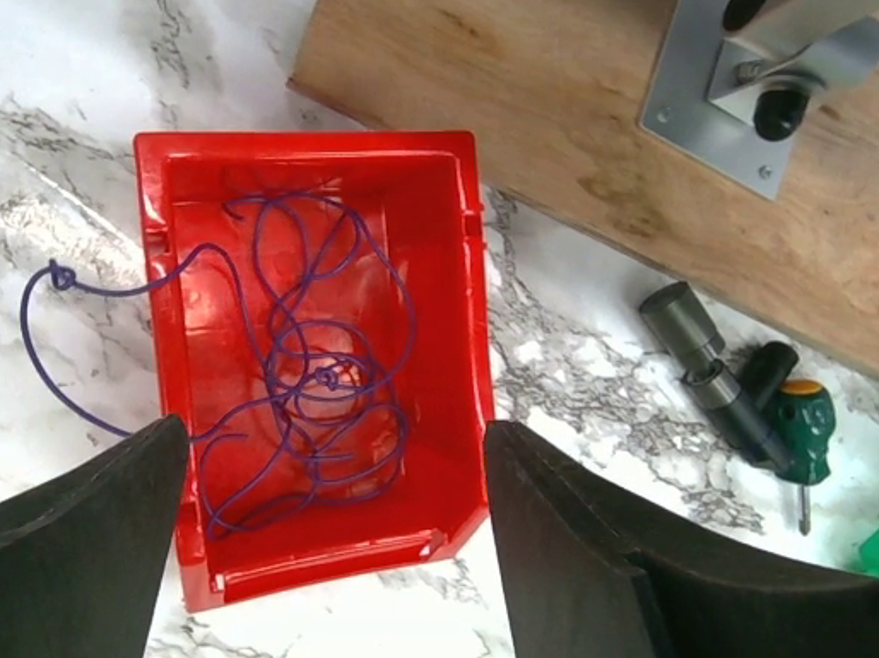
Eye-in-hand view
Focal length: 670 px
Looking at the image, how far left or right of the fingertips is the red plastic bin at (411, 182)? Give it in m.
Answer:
From here, 0.024 meters to the right.
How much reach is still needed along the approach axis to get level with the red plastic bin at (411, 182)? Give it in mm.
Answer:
146 millimeters ahead.
